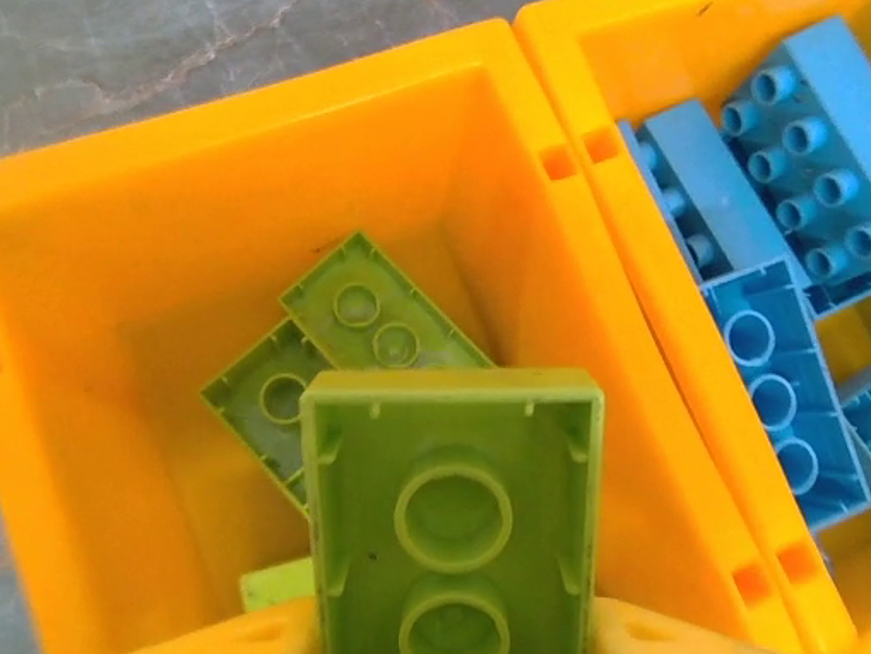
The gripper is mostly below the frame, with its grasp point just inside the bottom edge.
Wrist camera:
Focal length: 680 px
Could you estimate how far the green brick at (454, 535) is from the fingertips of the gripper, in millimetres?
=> 21 mm
